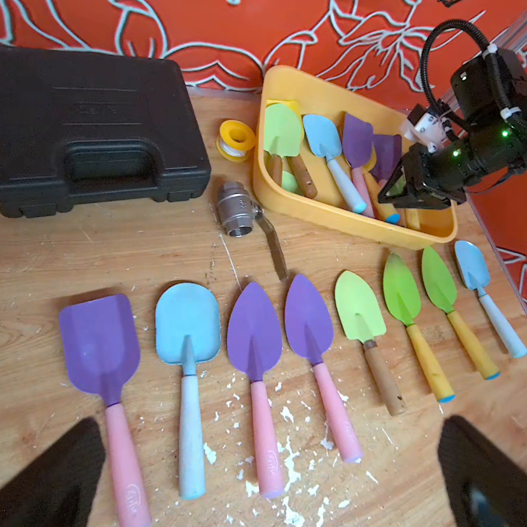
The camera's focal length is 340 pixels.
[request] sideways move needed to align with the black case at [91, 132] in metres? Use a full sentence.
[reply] The side offset from the fingertips to the black case works out to 0.202 m left.
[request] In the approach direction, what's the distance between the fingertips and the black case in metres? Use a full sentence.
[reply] For the fingertips to be even with the black case, the arm must advance 0.338 m.
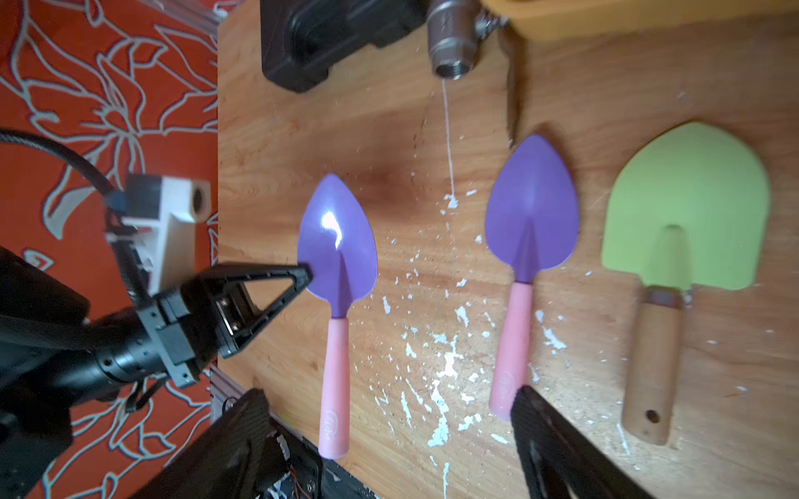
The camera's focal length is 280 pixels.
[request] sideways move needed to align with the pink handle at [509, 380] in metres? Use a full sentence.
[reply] The side offset from the fingertips to the pink handle at [509, 380] works out to 0.093 m right.
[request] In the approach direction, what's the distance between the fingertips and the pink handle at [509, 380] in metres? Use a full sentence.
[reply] For the fingertips to be even with the pink handle at [509, 380], the arm must advance 0.092 m.
